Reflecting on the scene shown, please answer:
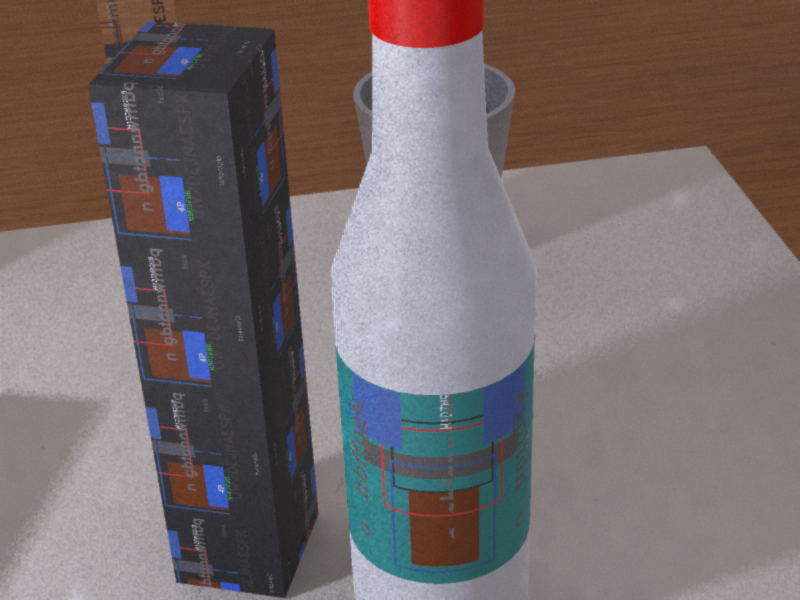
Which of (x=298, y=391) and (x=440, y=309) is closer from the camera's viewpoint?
(x=440, y=309)

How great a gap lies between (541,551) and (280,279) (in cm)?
14.5

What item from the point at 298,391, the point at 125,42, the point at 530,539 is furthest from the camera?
the point at 125,42

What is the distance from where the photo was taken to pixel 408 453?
402 mm

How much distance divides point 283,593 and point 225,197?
0.159 m

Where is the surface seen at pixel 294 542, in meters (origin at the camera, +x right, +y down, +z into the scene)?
(-0.037, 0.086, 0.485)

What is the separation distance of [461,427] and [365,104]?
27.1 cm

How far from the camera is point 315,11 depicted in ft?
8.440

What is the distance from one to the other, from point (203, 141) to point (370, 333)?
0.233 feet

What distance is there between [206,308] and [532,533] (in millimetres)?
162

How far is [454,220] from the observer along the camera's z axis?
0.369 m

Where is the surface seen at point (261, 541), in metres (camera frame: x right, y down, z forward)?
(-0.047, 0.082, 0.467)

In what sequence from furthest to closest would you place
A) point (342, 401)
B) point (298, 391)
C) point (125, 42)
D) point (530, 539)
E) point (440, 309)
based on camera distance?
1. point (125, 42)
2. point (530, 539)
3. point (298, 391)
4. point (342, 401)
5. point (440, 309)

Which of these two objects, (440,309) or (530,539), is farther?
(530,539)

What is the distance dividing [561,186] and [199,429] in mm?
327

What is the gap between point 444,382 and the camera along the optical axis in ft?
1.266

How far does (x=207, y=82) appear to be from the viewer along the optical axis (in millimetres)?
376

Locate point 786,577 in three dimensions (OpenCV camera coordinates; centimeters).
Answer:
(13.6, 9.7, 48.2)

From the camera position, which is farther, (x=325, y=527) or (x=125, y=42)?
(x=125, y=42)

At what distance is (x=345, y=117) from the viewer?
2.201 m

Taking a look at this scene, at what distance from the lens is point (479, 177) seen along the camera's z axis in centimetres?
37.1

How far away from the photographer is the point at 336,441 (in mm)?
551

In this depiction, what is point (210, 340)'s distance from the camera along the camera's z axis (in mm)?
422
